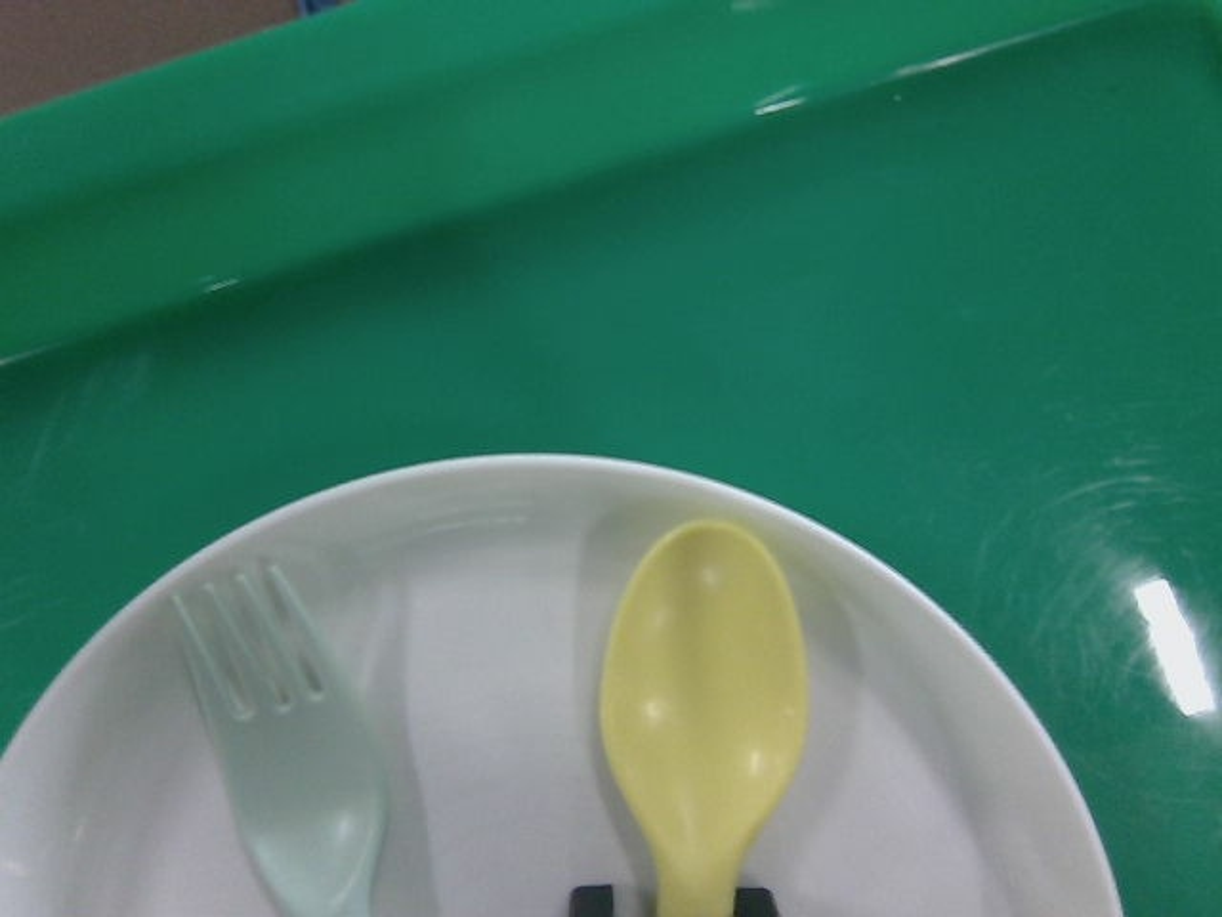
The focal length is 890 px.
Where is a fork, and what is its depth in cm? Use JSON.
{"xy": [296, 784], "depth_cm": 15.0}
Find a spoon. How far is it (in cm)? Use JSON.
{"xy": [705, 698], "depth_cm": 14.3}
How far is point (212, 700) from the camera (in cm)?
14.9
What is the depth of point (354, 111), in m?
0.131
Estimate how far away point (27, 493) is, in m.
0.157
